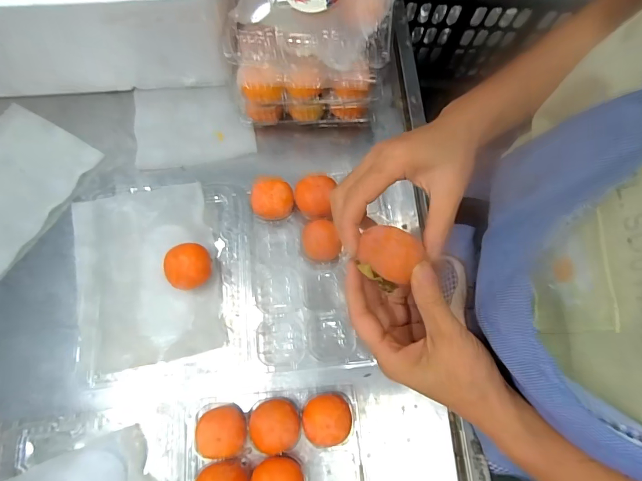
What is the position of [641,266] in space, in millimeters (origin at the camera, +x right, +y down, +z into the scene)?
(149, 12, 181)

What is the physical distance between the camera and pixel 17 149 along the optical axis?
492mm

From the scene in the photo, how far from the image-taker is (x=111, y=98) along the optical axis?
0.53m

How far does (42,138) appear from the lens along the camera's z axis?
50.0cm

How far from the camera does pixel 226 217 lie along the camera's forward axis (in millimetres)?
473

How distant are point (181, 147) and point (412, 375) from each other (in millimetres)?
399

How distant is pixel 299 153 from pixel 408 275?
1.002ft

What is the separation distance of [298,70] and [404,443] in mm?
415

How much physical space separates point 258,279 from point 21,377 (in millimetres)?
269

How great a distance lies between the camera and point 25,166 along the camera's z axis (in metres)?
0.49

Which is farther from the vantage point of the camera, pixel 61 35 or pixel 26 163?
pixel 26 163

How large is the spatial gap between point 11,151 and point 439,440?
61.1 cm

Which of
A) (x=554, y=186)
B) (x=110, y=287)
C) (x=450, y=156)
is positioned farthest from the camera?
(x=110, y=287)

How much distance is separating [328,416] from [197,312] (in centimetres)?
18.3

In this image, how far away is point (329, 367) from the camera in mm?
410

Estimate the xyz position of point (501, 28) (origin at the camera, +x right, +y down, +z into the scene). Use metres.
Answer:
(0.366, -0.431, 0.790)

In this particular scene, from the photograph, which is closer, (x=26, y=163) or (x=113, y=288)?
(x=113, y=288)

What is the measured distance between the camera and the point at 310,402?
38.6 centimetres

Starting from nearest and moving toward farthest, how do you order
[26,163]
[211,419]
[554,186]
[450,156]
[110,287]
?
[554,186]
[450,156]
[211,419]
[110,287]
[26,163]

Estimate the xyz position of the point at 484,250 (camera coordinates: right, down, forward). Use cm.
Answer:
(12.0, 0.7, 28.7)

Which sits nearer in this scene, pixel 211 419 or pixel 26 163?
pixel 211 419

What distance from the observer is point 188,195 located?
46.7 cm

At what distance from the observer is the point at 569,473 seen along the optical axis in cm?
24.9
